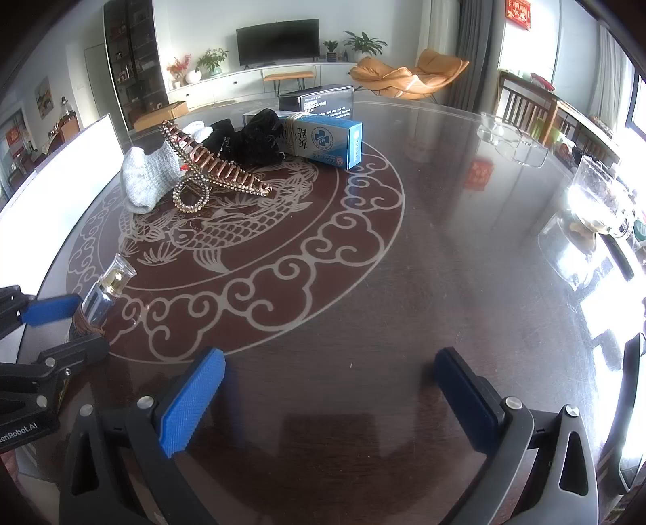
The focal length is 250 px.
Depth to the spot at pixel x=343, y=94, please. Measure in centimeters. Roughly 26 centimeters.
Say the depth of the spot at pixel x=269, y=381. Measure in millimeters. Roughly 119 millimeters.
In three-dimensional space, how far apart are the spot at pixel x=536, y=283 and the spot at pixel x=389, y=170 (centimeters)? Roughly 18 centimeters.
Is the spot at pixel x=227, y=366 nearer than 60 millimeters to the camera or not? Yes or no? No.
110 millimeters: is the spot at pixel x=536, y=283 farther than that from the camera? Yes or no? Yes.
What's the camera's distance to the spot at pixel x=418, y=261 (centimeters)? Roughly 16 centimeters.
